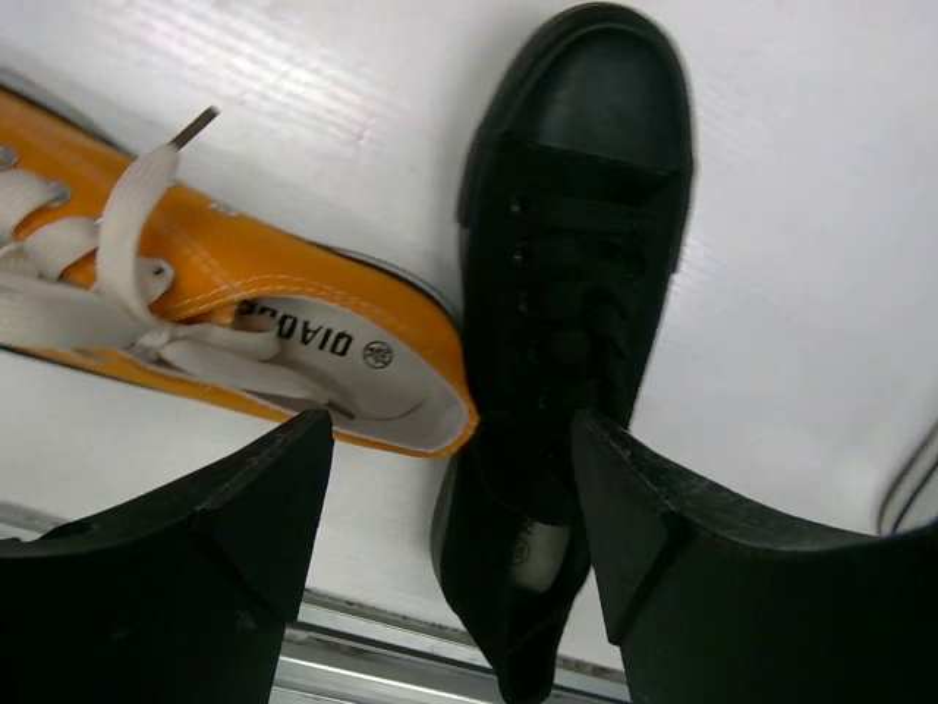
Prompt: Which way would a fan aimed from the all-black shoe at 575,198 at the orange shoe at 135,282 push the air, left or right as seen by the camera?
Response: left

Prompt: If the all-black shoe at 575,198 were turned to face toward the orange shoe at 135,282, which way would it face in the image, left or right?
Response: left

